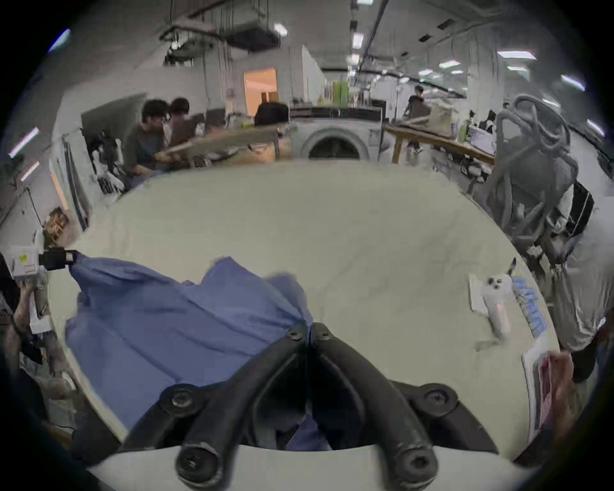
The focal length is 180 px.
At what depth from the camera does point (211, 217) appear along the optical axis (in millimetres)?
463

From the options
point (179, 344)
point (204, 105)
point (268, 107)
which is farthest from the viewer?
point (204, 105)

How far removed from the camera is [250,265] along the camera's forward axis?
1.064 ft

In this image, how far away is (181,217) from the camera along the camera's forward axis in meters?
0.475

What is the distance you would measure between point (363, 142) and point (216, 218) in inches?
39.40

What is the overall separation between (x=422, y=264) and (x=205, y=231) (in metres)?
0.496

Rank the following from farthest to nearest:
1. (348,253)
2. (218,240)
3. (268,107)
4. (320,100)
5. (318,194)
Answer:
(320,100) → (268,107) → (318,194) → (218,240) → (348,253)

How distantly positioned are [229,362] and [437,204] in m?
0.658

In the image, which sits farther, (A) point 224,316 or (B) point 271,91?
(B) point 271,91

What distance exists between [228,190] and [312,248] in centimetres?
44.1

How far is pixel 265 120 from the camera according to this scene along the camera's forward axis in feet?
3.081

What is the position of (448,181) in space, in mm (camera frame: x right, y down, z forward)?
(689, -315, 674)

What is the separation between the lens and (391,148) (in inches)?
41.21

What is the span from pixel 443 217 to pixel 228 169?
37.35 inches

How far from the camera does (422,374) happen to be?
0.535 feet

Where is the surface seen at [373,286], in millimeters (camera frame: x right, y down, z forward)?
(107, 66, 275)

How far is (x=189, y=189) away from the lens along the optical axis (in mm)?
660

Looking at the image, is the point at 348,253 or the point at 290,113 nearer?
the point at 348,253

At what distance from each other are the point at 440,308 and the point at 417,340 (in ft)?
0.242

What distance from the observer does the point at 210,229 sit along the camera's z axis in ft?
1.365

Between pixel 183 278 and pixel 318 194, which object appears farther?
pixel 318 194

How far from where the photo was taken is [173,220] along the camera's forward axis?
1.534 ft

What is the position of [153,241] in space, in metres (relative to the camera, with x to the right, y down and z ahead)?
(-0.428, -0.011, 0.391)
